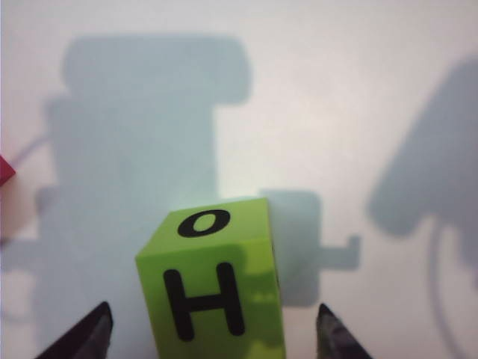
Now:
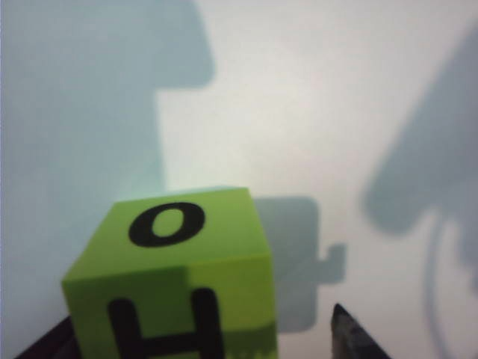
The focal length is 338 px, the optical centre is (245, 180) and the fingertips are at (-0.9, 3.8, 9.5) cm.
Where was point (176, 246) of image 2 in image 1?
[208, 236]
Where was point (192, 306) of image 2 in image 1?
[217, 275]
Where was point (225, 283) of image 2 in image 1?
[239, 259]
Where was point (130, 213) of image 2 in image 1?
[179, 218]
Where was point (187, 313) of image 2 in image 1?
[214, 280]
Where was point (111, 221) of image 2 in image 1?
[167, 223]
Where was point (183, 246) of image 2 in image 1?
[212, 236]
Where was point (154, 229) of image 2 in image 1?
[195, 227]
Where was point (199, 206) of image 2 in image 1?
[227, 211]
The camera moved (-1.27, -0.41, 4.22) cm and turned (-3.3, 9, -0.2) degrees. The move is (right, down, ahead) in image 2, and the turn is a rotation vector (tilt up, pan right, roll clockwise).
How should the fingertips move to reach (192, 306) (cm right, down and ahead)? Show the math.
Match in image 1: (217, 275)
Lens distortion: small
Corrected for the turn = (217, 275) rotated by (3.3, -9, 0.2) degrees = (163, 256)
Shift in y = 256 - 306 = -50 px
Pixels from centre = 256 - 180 = 76 px
Depth = (focal length * move down - pixels from centre * move ahead) / shift = (338 * (-0.41) - 76 * 4.22) / (-50) = (-138.58 - 320.72) / (-50) = -459.3 / (-50) = 9.2 cm
Right of the camera = (x - centre x) * depth / focal length = (192 - 245) * 9.2 / 338 = -1.4 cm
Down from the camera = (y - centre y) * depth / focal length = (306 - 180) * 9.2 / 338 = 3.4 cm
Offset = (right, down, depth) - fingertips = (-1.4, 3.4, 9.2) - (-0.9, 3.8, 9.5) = (-0.5, -0.4, -0.3) cm
Between the fingers? yes
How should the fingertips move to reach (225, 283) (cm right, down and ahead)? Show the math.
Match in image 1: (239, 259)
Lens distortion: small
Corrected for the turn = (239, 259) rotated by (3.3, -9, 0.2) degrees = (185, 240)
Shift in y = 240 - 283 = -43 px
Pixels from centre = 240 - 180 = 60 px
Depth = (focal length * move down - pixels from centre * move ahead) / shift = (338 * (-0.41) - 60 * 4.22) / (-43) = (-138.58 - 253.2) / (-43) = -391.78 / (-43) = 9.1 cm
Right of the camera = (x - centre x) * depth / focal length = (225 - 245) * 9.1 / 338 = -0.5 cm
Down from the camera = (y - centre y) * depth / focal length = (283 - 180) * 9.1 / 338 = 2.8 cm
Offset = (right, down, depth) - fingertips = (-0.5, 2.8, 9.1) - (-0.9, 3.8, 9.5) = (0.4, -1.0, -0.4) cm
Between the fingers? maybe
